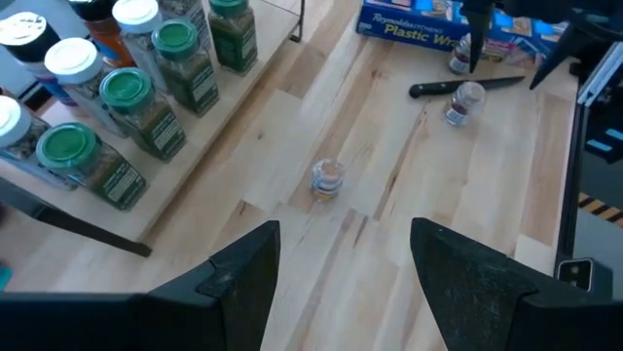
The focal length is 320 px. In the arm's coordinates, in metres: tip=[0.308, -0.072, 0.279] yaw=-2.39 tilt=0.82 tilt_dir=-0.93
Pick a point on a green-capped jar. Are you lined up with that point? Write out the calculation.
Green-capped jar: at (74, 152)
Where the gripper would land if it went straight down: (296, 305)
Gap right in the picture: about -0.192 m
Gap up in the picture: about 0.100 m
Picture right, in the arm's axes = (cos(yaw), sin(yaw)) = (cos(-2.39), sin(-2.39)) = (-0.731, -0.683)
Picture up, in the arm's axes = (-sin(yaw), cos(yaw)) = (0.683, -0.731)
Move = gap right * picture right + gap up * picture up = -0.192 * (-0.731, -0.683) + 0.100 * (0.683, -0.731) = (0.209, 0.058) m
Target = tip + move = (0.308, -0.072) + (0.209, 0.058) = (0.517, -0.014) m
Length of the move = sqrt(0.209^2 + 0.058^2) = 0.217 m
Lined up (within 0.02 m)? 0.217 >= 0.02, so no
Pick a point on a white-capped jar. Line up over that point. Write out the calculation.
White-capped jar: at (74, 62)
Where the gripper would land if it went straight down: (296, 305)
Gap right in the picture: about -0.219 m
Gap up in the picture: about 0.192 m
Picture right, in the arm's axes = (cos(yaw), sin(yaw)) = (cos(-2.39), sin(-2.39)) = (-0.731, -0.683)
Picture up, in the arm's axes = (-sin(yaw), cos(yaw)) = (0.683, -0.731)
Move = gap right * picture right + gap up * picture up = -0.219 * (-0.731, -0.683) + 0.192 * (0.683, -0.731) = (0.291, 0.009) m
Target = tip + move = (0.308, -0.072) + (0.291, 0.009) = (0.599, -0.063) m
Length of the move = sqrt(0.291^2 + 0.009^2) = 0.291 m
Lined up before the move (within 0.02 m)? 0.291 >= 0.02, so no
